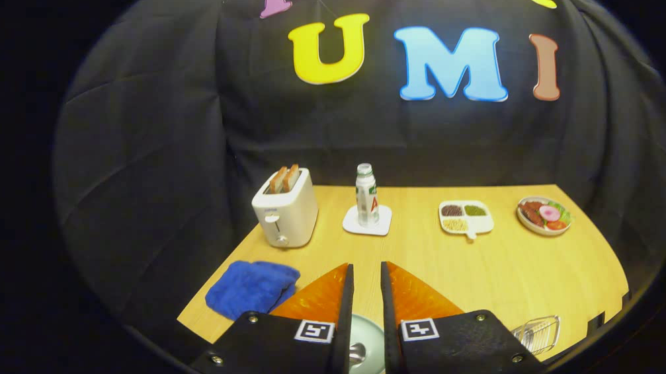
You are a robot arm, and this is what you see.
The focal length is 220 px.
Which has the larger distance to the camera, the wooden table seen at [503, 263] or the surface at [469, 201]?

The more distant is the surface at [469, 201].

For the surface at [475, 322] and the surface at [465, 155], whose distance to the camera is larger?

Farther: the surface at [465, 155]

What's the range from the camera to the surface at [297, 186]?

Close to 572 mm.

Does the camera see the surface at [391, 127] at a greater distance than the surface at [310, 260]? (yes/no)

yes

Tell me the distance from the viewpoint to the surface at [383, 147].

743 mm, roughly.

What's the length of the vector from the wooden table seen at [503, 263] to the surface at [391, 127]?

Roughly 595 mm in a straight line.

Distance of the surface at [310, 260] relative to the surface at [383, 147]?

~498 mm

